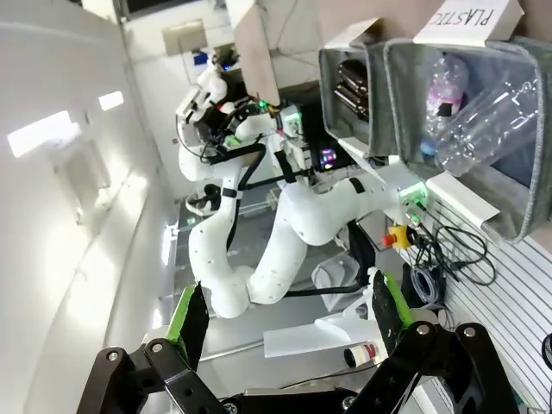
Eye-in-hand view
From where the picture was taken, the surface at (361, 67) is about 0.65 metres away.
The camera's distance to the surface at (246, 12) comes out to 1.65 metres.
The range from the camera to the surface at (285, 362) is 2.92 metres.
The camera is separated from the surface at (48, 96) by 2.14 metres.
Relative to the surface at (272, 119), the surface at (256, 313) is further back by 1.65 metres.
